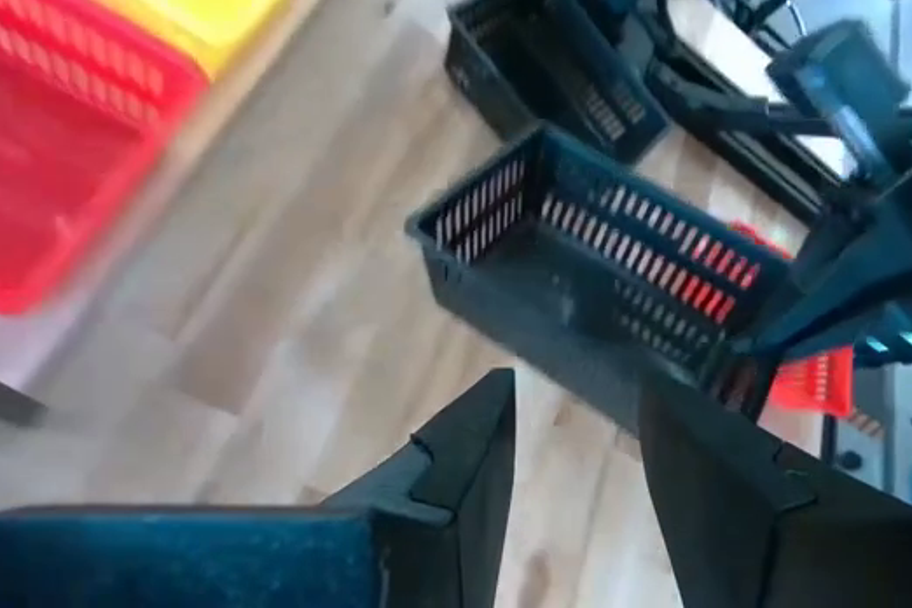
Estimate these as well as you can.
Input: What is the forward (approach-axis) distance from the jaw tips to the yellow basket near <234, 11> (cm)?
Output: 26.7 centimetres
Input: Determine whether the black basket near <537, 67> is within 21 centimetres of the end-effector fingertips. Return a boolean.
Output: False
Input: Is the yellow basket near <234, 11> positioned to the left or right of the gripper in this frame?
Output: Left
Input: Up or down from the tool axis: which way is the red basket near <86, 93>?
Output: Up
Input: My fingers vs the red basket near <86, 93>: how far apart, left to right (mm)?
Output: Left 218 millimetres
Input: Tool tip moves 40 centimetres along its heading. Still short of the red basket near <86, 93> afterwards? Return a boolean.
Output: False
